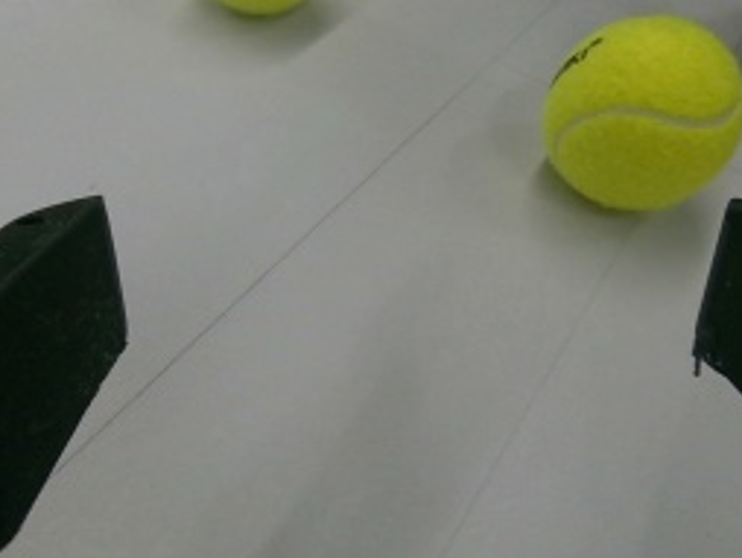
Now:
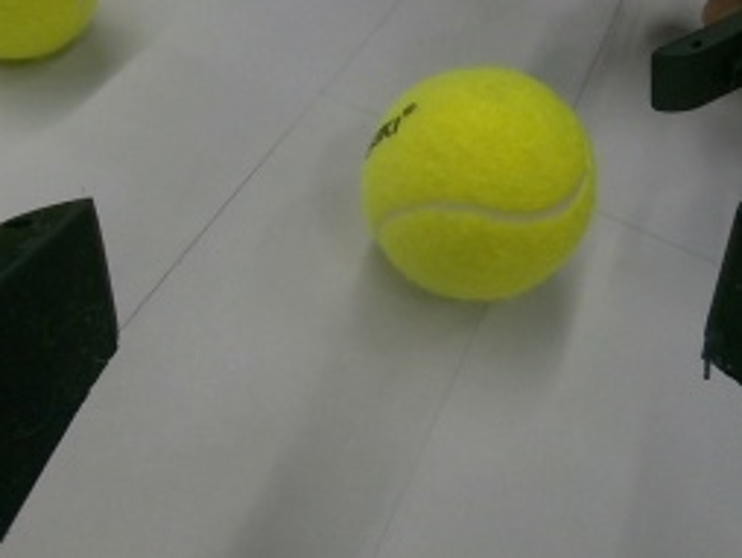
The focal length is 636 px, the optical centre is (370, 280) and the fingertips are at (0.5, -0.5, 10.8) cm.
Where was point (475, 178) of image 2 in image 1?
[652, 88]
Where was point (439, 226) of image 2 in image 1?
[617, 128]
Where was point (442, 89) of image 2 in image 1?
[624, 26]
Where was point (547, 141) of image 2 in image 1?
[713, 66]
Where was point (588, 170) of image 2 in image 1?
out of view
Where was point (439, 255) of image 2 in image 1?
[613, 154]
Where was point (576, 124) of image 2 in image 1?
[734, 63]
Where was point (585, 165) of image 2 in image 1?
[740, 93]
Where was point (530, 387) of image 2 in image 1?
[673, 285]
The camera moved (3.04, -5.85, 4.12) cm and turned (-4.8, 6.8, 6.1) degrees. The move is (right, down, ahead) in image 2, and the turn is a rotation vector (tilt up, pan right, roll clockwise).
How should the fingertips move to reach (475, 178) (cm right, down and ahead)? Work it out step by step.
Same point in image 1: (652, 88)
Lens distortion: small
Corrected for the turn = (652, 88) rotated by (4.8, -6.8, -6.1) degrees = (549, 13)
Disparity in y = 13 - 178 = -165 px
Pixels from centre = 13 - 280 = -267 px
Depth = (focal length · move down - pixels from centre · move ahead) / disparity = (636 · (-5.85) - (-267) · 4.12) / (-165) = (-3720.6 - (-1100.04)) / (-165) = -2620.56 / (-165) = 15.9 cm
Right of the camera = (x - centre x) · depth / focal length = (475 - 370) · 15.9 / 636 = 2.6 cm
Down from the camera = (y - centre y) · depth / focal length = (178 - 280) · 15.9 / 636 = -2.5 cm
Offset = (right, down, depth) - fingertips = (2.6, -2.5, 15.9) - (0.5, -0.5, 10.8) = (2.1, -2.0, 5.1) cm
Between the fingers? no
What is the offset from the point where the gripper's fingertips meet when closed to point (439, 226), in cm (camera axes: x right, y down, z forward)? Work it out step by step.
Same point in image 1: (617, 128)
Lens distortion: small
Corrected for the turn = (617, 128) rotated by (4.8, -6.8, -6.1) degrees = (519, 56)
Disparity in y = 56 - 226 = -170 px
Pixels from centre = 56 - 280 = -224 px
Depth = (focal length · move down - pixels from centre · move ahead) / disparity = (636 · (-5.85) - (-224) · 4.12) / (-170) = (-3720.6 - (-922.88)) / (-170) = -2797.72 / (-170) = 16.5 cm
Right of the camera = (x - centre x) · depth / focal length = (439 - 370) · 16.5 / 636 = 1.8 cm
Down from the camera = (y - centre y) · depth / focal length = (226 - 280) · 16.5 / 636 = -1.4 cm
Offset = (right, down, depth) - fingertips = (1.8, -1.4, 16.5) - (0.5, -0.5, 10.8) = (1.3, -0.9, 5.7) cm
Between the fingers? no
